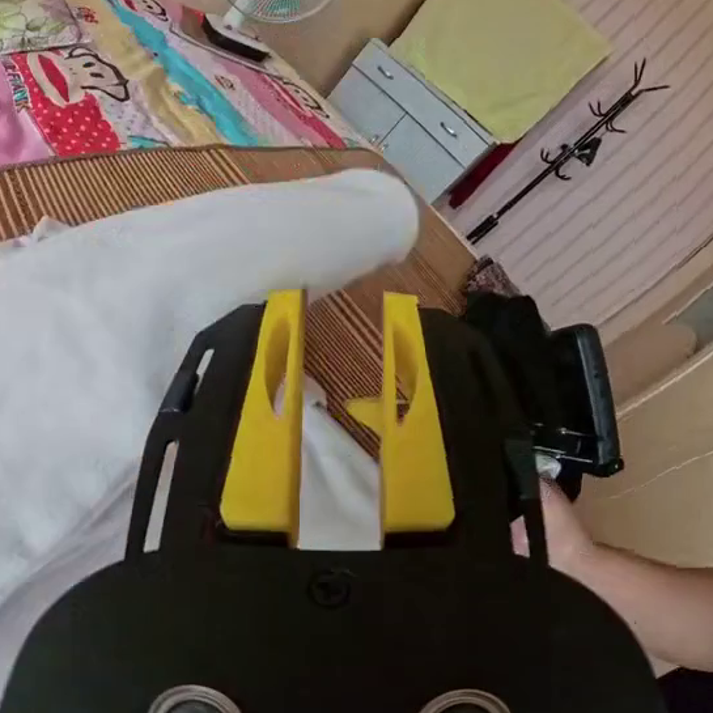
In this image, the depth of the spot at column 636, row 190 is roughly 1.80 meters.
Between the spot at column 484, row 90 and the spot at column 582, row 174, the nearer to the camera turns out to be the spot at column 484, row 90.
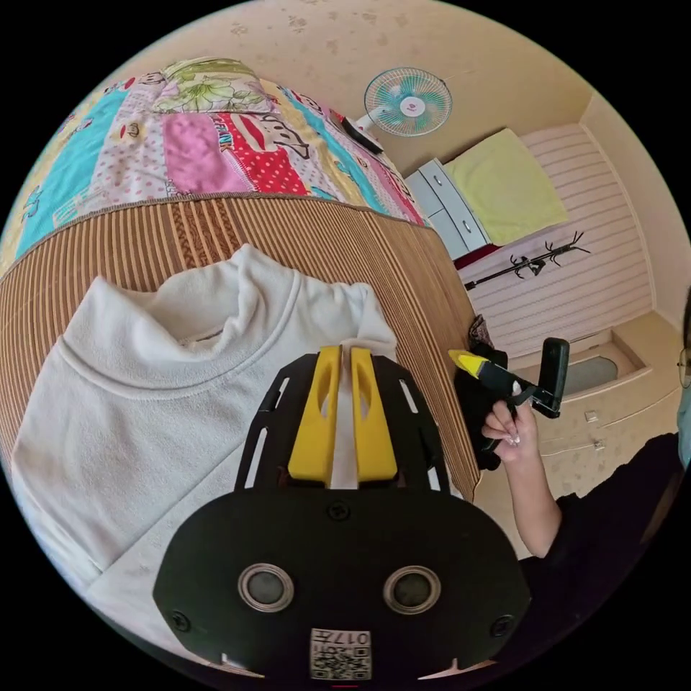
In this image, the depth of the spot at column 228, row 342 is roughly 0.15 meters.
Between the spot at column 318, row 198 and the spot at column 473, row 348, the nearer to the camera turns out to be the spot at column 318, row 198.
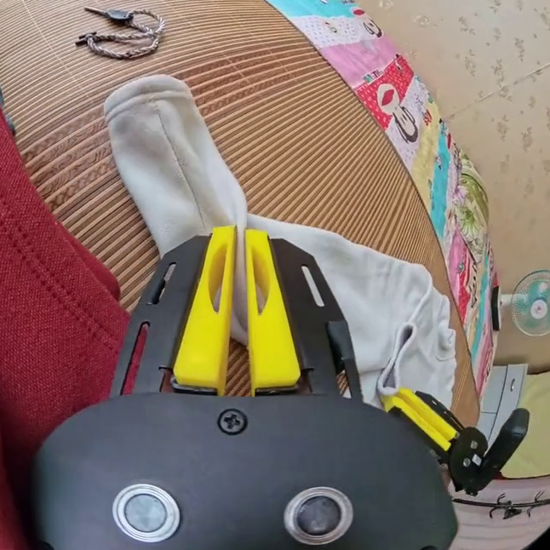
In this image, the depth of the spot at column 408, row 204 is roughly 0.48 meters.
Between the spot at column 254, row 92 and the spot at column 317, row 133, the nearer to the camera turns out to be the spot at column 254, row 92.
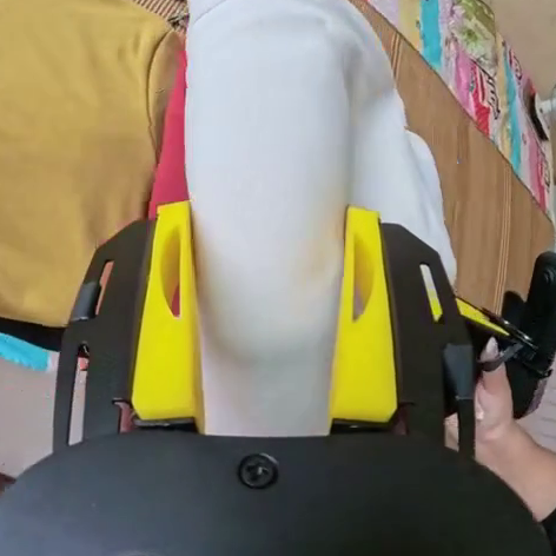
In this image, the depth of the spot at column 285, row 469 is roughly 0.05 meters.
